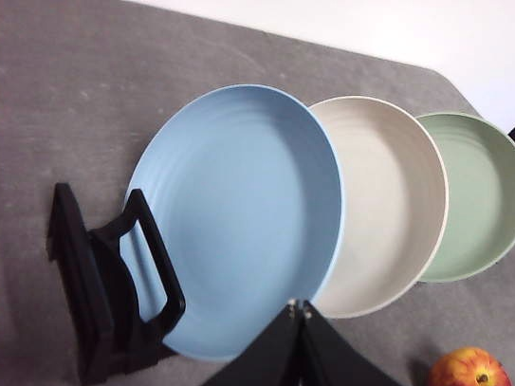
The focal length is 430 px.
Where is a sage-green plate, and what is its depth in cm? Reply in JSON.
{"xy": [485, 163], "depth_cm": 49.6}
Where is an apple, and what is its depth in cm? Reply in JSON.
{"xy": [468, 370], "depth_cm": 39.9}
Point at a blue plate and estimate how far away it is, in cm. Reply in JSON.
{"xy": [238, 177], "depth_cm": 34.4}
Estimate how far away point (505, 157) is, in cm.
47.9
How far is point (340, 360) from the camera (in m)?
0.09
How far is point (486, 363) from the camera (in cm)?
40.2
